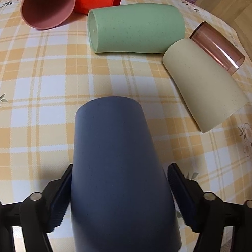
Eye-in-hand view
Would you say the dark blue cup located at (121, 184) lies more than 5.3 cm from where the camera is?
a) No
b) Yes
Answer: b)
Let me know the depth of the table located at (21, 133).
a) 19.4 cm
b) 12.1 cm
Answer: b)
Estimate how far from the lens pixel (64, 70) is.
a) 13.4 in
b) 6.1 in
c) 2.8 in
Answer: b)
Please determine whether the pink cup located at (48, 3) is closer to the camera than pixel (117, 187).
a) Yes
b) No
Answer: b)
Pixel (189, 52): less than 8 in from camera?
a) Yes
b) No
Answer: a)
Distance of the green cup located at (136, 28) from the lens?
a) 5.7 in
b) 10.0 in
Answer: a)
